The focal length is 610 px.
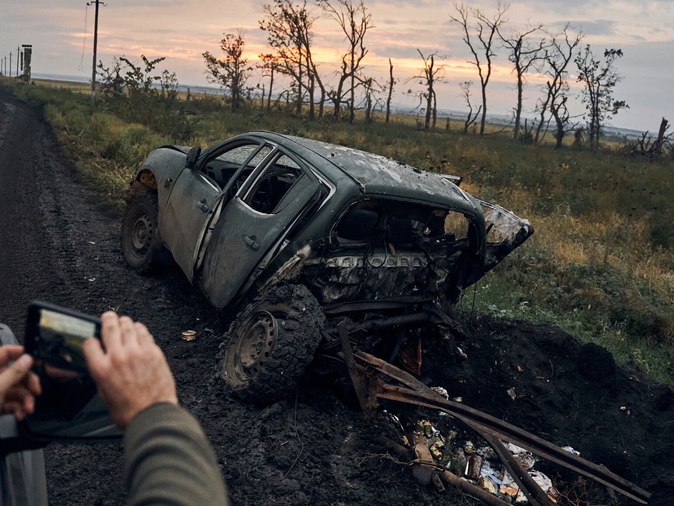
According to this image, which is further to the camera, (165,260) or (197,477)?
(165,260)

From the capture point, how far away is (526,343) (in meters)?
5.92

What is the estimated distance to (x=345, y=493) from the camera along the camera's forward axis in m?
3.61

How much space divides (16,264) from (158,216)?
63.7 inches

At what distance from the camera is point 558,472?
441 cm

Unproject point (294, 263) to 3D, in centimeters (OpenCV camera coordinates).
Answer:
(-31, 7, 440)

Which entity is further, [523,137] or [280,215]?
[523,137]

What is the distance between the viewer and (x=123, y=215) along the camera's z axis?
7.93 m

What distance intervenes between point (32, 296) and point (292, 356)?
2.85 meters

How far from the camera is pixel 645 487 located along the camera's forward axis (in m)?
4.28

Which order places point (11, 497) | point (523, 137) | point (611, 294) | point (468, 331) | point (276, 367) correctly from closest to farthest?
point (11, 497) → point (276, 367) → point (468, 331) → point (611, 294) → point (523, 137)

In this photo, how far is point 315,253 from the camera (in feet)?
14.5

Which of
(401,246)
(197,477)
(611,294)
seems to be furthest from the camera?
(611,294)

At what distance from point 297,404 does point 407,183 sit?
6.09ft

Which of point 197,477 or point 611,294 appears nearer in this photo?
point 197,477

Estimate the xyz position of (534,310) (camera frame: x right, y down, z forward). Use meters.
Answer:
(2.38, 0.70, 7.49)

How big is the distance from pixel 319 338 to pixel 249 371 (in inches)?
22.5

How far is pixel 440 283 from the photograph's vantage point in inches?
213

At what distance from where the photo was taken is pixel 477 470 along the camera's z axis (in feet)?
13.7

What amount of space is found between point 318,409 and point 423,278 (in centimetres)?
141

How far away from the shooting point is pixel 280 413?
4.28 meters

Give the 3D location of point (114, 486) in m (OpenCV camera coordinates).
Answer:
(-1.24, 1.29, 3.29)

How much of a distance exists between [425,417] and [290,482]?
1.43m
